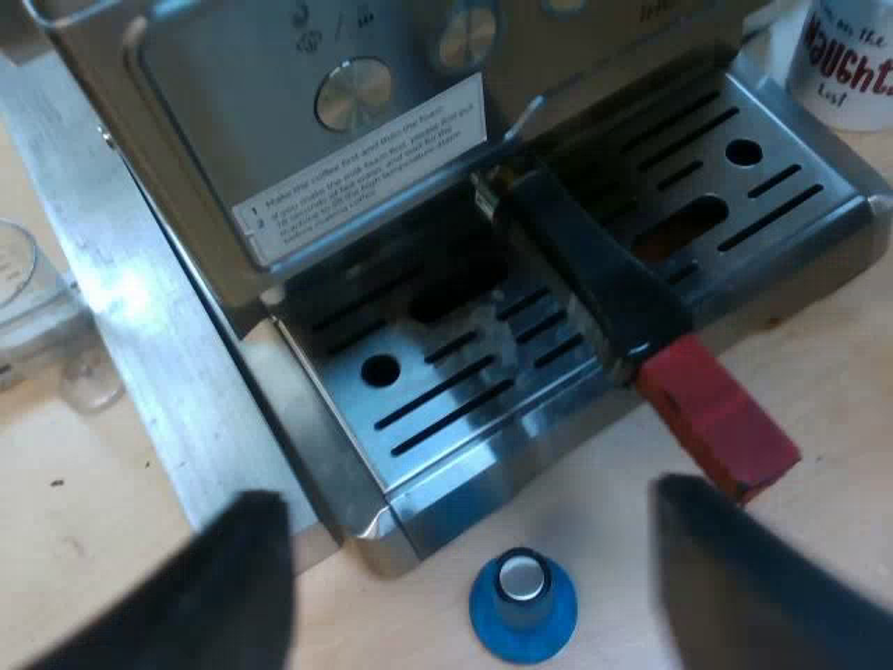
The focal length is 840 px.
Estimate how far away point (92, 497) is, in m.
0.449
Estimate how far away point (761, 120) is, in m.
0.452
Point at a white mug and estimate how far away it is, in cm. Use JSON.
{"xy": [844, 63], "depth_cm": 47.5}
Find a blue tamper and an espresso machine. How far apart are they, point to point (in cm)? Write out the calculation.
Blue tamper: at (521, 607), depth ≈ 34.1 cm
Espresso machine: at (349, 168), depth ≈ 20.6 cm
Offset in the image plane ≈ 15.6 cm
Depth offset = 34.1 − 20.6 = 13.5 cm
Total distance = √(offset in the image plane² + depth offset²) = √(15.6² + 13.5²) = 20.6 cm
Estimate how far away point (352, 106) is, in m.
0.190
